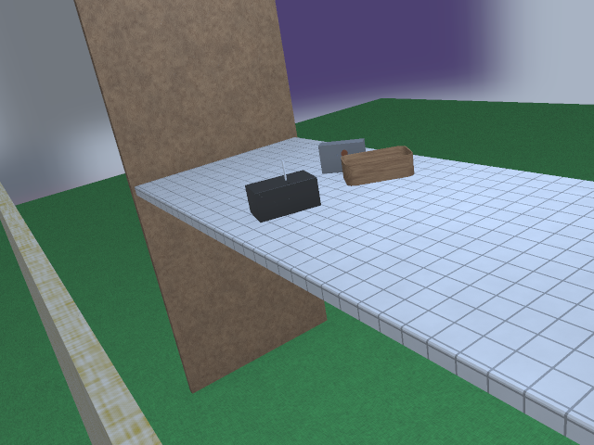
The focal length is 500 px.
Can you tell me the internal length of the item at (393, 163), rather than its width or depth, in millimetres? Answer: ~163 mm
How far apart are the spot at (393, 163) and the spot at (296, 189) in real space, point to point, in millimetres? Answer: ~264 mm
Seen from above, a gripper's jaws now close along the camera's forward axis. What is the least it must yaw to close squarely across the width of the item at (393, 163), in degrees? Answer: ~3 degrees
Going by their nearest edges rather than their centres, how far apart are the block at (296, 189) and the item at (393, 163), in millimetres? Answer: ~106 mm
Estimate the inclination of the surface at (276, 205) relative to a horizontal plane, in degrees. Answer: ~90 degrees
